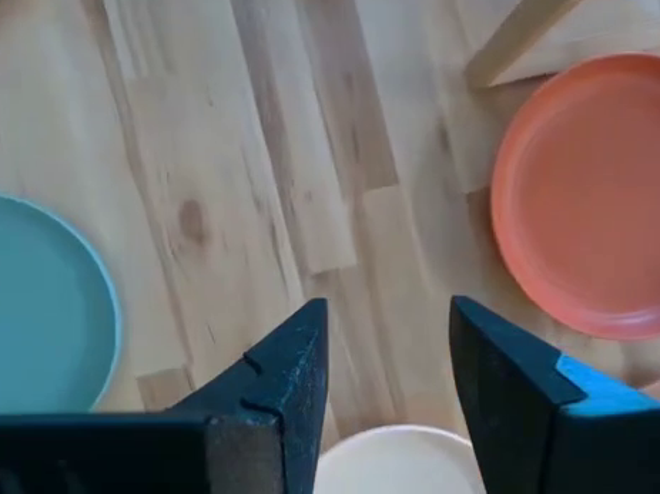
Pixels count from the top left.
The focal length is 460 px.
Looking down the gripper's axis, how far ahead of the tips is the teal plate located at <3, 325> (mm)? A rough figure will do. Spell it out.

one hundred eighty-nine millimetres

Is 500 millimetres more than the distance from the fingertips to the terracotta red plate located at <630, 175>?

yes

Find the left/right offset of the teal plate located at <3, 325> relative to the tips of the gripper. Answer in mm. A rough figure will do. Spell it out.

two hundred sixty millimetres to the left

In the gripper frame, what's the up/down move from the current aim to the teal plate located at <3, 325> (mm)? A rough figure will do. Spell it out.

one hundred nineteen millimetres down

